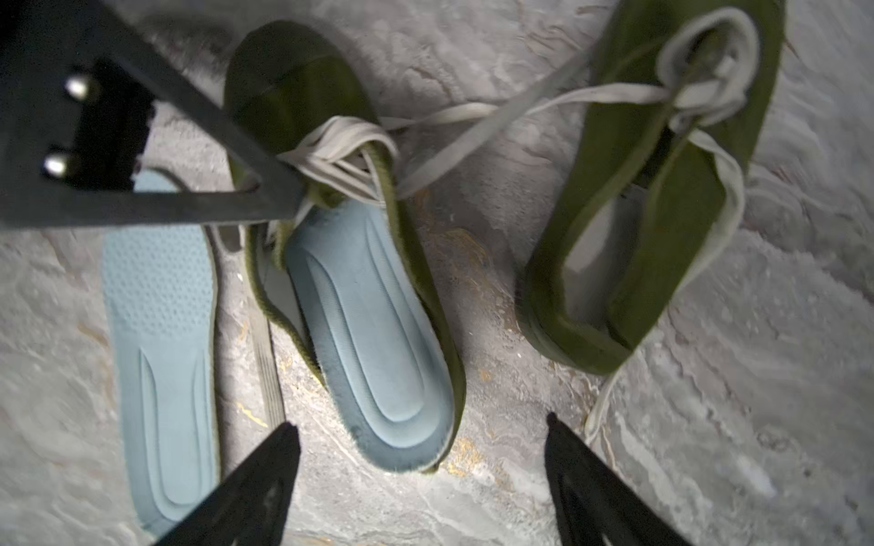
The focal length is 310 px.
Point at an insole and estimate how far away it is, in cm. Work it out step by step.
Position in the image: (159, 271)
Endpoints: (118, 382), (212, 379)
Span in the image = √((212 − 118)² + (382 − 379)²) = 94 px
Real span ≈ 6.9 cm
Depth = focal length × real span ÷ span in the image = 310 × 6.9 ÷ 94 = 22.8 cm
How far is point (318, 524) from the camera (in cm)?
21.9
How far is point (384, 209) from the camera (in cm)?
13.5
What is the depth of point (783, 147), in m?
0.217
